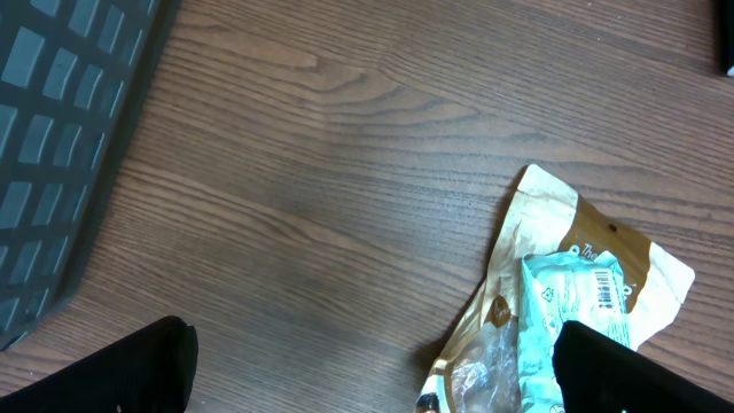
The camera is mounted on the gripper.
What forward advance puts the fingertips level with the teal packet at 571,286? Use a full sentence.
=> In the gripper's forward direction, the gap from the tips to the teal packet at 571,286 measures 12.1 cm.
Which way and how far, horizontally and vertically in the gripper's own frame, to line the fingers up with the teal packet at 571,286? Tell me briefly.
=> The gripper should go 13.1 cm right and 7.8 cm down.
